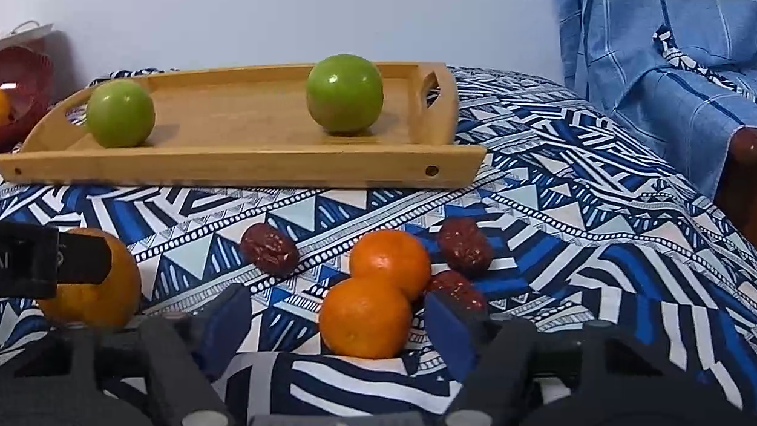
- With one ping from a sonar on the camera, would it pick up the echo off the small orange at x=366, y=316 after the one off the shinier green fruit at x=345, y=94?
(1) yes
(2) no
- 2
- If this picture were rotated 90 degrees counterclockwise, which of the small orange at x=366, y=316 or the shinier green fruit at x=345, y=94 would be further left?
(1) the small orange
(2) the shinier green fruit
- 2
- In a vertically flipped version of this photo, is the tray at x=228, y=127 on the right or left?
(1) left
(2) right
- 1
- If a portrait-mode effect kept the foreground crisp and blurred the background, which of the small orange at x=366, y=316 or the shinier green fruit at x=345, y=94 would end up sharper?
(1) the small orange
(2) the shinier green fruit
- 1
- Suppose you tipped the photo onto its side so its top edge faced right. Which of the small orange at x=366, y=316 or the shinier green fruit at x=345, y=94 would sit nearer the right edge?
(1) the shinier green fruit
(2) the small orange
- 1
